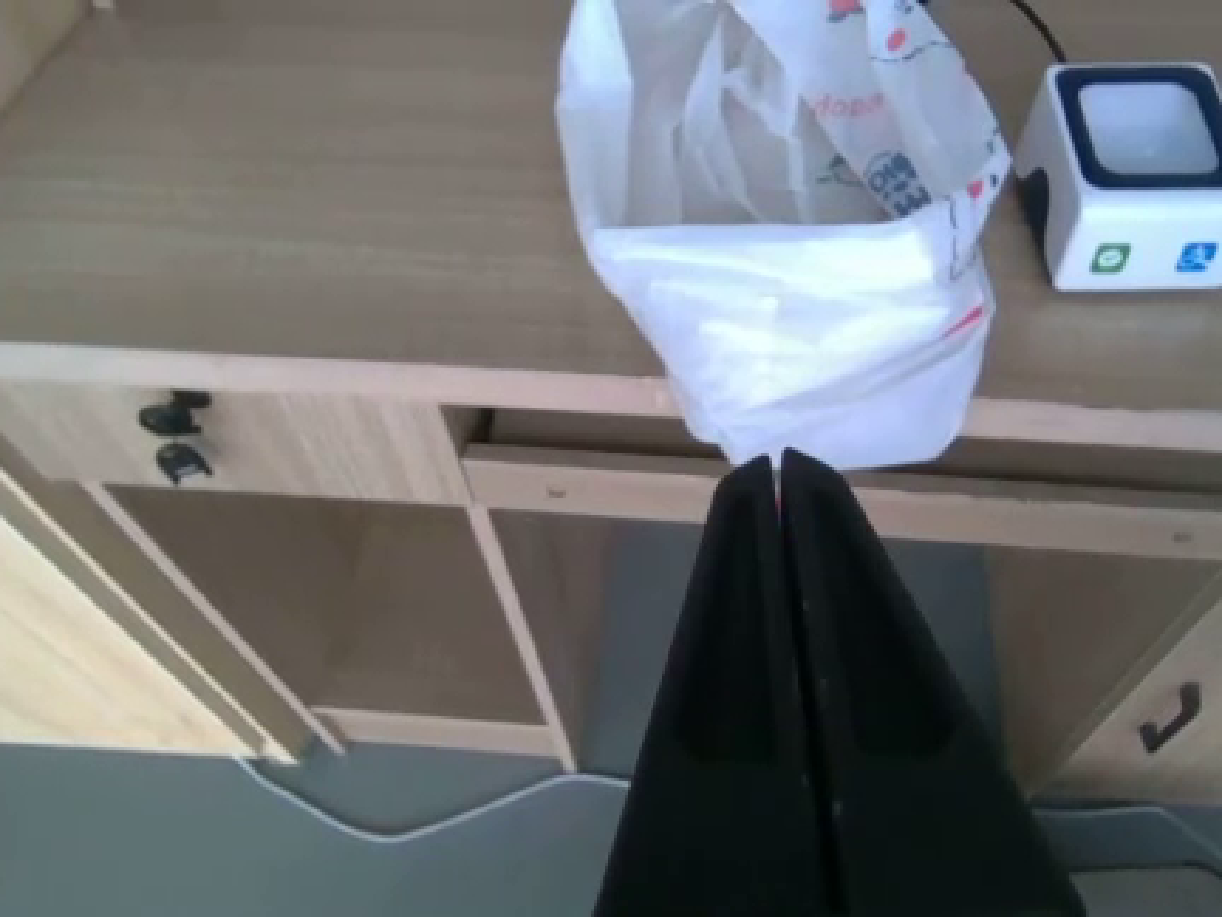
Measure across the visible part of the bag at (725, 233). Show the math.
Real span ≈ 16.5 cm
Edge pixels: (581, 233), (980, 233)
Span in the image = 980 − 581 = 399 px
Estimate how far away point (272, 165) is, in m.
0.527
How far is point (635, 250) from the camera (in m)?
0.381
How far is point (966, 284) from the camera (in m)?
0.366
